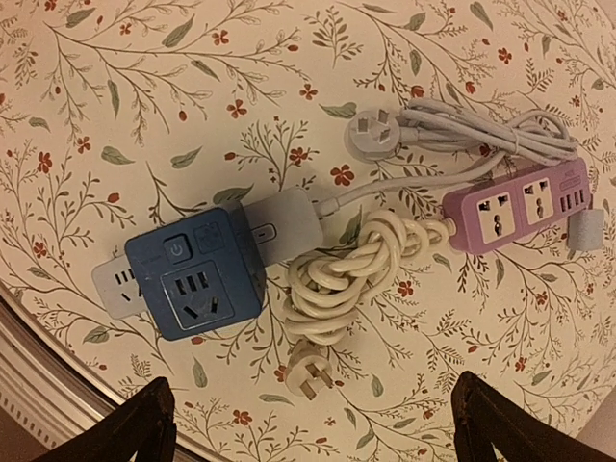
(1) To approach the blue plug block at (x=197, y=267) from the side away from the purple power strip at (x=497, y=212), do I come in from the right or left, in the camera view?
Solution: left
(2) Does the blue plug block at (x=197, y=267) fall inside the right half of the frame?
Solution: no
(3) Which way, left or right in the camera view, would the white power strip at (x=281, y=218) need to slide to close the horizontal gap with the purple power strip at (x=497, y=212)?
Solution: right
